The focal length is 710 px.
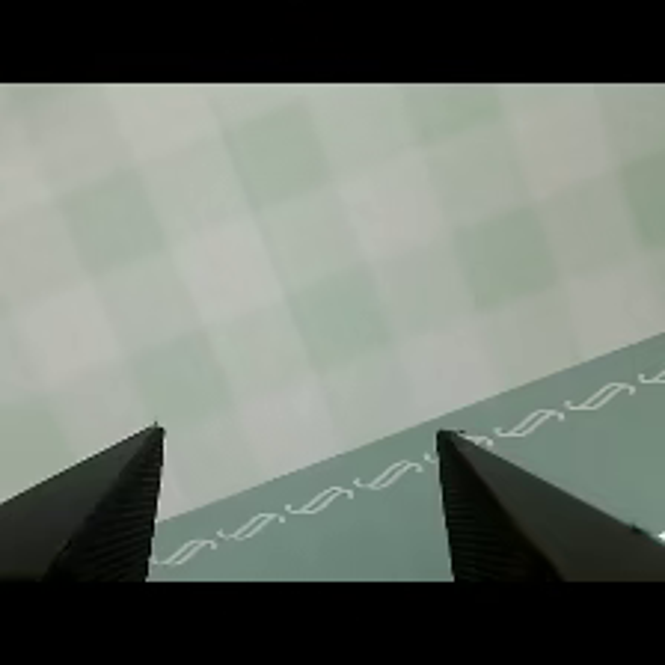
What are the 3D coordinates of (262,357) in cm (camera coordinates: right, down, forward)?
(-2.1, 0.6, 32.5)

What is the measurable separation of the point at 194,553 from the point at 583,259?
22.6cm

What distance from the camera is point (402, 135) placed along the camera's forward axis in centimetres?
31.0

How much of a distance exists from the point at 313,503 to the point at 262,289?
104 millimetres

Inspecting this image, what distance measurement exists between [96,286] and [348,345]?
0.381ft

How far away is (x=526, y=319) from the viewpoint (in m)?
0.325

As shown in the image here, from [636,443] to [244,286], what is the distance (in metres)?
0.198

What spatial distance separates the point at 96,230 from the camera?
31.4 centimetres

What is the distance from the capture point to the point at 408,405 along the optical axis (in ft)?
1.084

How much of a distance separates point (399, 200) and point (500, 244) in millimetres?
50

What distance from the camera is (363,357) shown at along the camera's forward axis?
0.326 metres

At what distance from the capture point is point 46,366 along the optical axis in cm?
32.3

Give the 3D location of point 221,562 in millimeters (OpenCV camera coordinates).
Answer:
(-42, 105, 340)

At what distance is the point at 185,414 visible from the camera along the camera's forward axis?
0.328 metres

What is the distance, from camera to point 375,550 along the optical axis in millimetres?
342

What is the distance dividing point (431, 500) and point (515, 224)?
134mm

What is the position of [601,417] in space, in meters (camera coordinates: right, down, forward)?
(0.136, 0.034, 0.333)

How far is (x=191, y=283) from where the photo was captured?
319 millimetres
